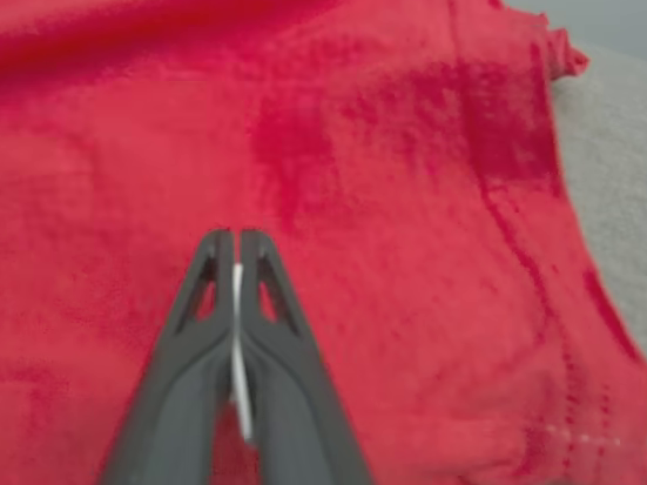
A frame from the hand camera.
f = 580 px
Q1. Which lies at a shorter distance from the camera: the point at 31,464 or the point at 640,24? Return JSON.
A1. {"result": "point at 31,464"}

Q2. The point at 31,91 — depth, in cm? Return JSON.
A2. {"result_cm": 12.8}

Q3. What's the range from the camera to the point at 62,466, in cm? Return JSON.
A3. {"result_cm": 9.2}

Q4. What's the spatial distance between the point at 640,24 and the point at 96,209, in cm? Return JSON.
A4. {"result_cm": 55.1}

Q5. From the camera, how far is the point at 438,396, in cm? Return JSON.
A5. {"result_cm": 11.2}

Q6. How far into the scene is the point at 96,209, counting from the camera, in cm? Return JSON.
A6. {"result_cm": 11.6}

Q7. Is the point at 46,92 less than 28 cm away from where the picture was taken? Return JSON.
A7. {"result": true}

